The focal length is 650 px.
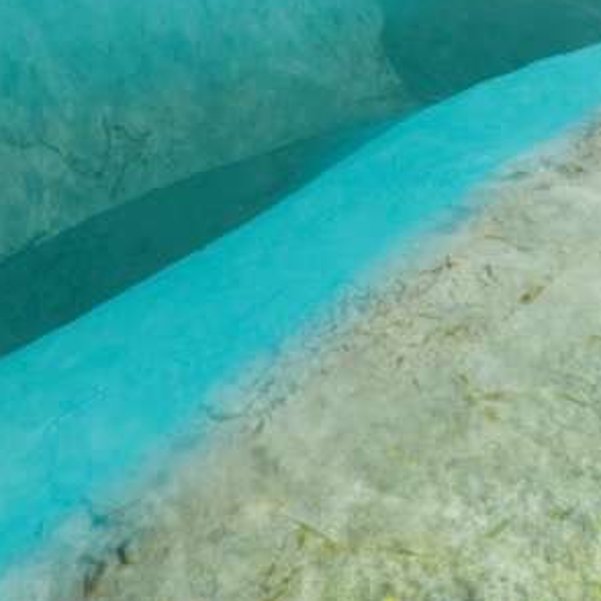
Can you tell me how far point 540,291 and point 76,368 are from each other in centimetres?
398

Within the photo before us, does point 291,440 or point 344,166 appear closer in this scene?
point 291,440

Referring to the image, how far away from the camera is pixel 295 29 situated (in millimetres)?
14283

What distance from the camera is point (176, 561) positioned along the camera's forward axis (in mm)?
4237

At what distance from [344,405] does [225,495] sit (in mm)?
947

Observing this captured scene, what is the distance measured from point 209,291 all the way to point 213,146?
26.6ft

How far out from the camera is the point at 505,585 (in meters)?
3.91

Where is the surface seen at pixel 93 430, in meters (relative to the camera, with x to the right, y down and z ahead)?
(-1.45, 0.90, 5.36)

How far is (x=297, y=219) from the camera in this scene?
701 centimetres

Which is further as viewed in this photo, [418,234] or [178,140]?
[178,140]

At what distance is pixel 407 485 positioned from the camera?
14.1 feet

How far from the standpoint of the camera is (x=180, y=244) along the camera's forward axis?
13127mm

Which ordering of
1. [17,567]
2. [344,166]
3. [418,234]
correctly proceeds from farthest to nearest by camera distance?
[344,166] > [418,234] > [17,567]

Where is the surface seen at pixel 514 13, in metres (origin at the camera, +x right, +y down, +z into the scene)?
(6.18, -8.36, 17.32)

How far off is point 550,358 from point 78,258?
441 inches

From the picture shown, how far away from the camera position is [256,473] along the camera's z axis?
4553 mm

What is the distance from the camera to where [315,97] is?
46.0 feet

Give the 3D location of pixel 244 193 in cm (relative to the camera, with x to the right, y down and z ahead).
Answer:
(-103, -217, 1309)

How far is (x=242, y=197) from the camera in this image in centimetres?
1303

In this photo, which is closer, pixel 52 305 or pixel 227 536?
pixel 227 536

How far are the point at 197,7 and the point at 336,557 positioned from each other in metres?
12.2

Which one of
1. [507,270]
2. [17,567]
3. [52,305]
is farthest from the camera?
[52,305]

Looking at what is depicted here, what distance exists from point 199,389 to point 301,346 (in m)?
0.81
